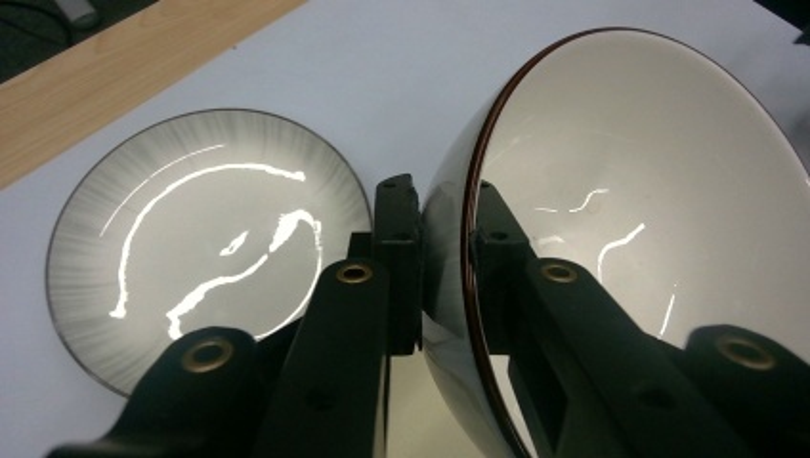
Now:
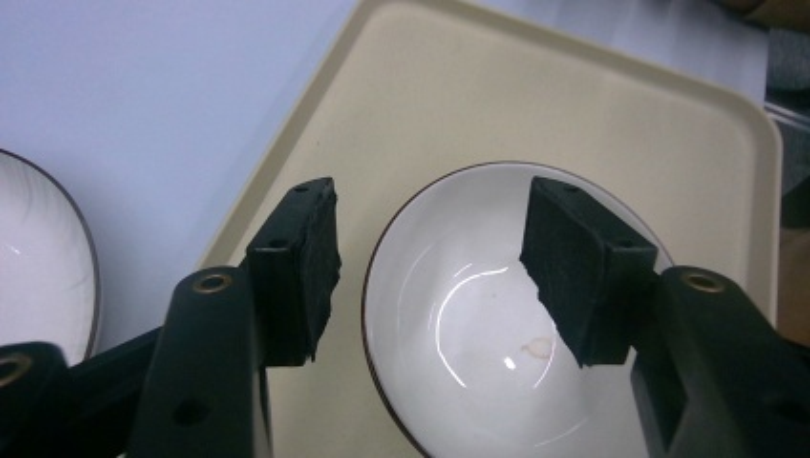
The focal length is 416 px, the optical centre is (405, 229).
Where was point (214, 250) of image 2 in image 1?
hidden
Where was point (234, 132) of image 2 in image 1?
hidden
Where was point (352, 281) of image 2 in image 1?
hidden
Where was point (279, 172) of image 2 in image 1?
hidden
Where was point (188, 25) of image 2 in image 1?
[454, 81]
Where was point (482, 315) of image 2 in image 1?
hidden
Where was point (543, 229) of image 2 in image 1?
on the gripper
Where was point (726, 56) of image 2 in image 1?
out of view
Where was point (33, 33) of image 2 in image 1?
[347, 50]
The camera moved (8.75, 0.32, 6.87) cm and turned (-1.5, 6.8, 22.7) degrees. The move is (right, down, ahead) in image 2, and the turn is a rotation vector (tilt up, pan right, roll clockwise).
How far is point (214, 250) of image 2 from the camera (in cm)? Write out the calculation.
In image 1: hidden, so can't triangulate
Depth by eye ~ 19.7 cm
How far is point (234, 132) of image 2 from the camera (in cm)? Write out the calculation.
In image 1: hidden, so can't triangulate
Depth by eye ~ 23.5 cm
